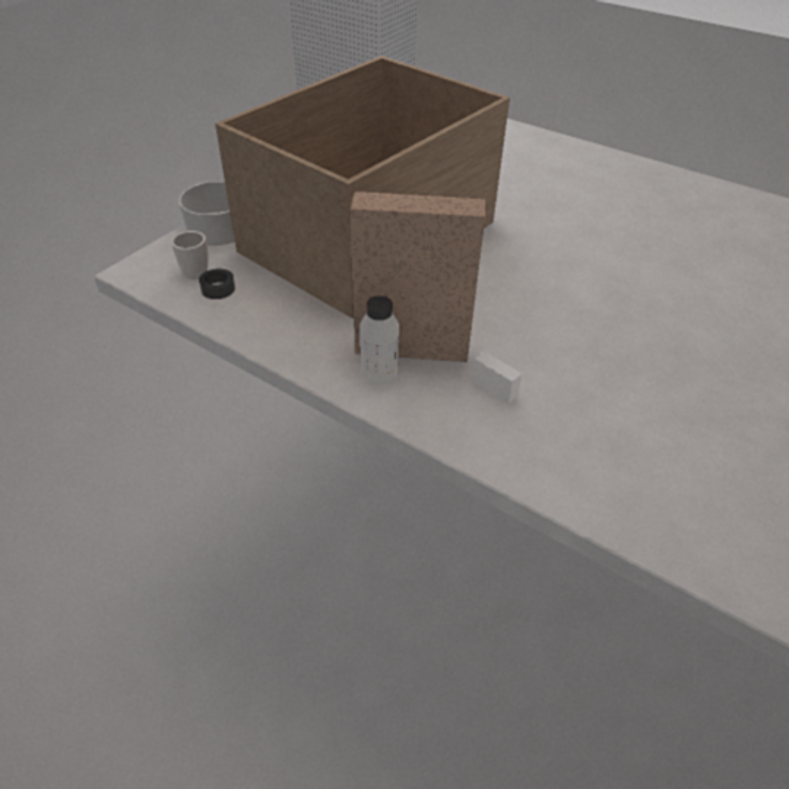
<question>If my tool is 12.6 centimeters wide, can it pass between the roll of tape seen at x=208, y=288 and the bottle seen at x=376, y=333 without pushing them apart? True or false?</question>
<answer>True.</answer>
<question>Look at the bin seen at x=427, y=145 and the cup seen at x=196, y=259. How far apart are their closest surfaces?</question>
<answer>5.1 centimeters.</answer>
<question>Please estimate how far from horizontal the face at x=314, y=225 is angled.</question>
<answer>90 degrees.</answer>
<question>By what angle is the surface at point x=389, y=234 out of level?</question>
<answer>90 degrees.</answer>
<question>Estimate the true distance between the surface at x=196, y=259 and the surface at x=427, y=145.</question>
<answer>35.2 centimeters.</answer>
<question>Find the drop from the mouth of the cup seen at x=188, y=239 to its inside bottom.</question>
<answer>5.0 centimeters.</answer>
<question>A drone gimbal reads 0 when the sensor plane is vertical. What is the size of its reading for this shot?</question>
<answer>45 degrees.</answer>
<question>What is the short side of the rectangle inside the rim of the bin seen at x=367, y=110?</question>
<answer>22.5 centimeters.</answer>
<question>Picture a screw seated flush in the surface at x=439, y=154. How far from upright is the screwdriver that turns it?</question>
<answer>90 degrees.</answer>
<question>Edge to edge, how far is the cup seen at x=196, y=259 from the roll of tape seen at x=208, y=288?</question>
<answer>1.1 centimeters.</answer>
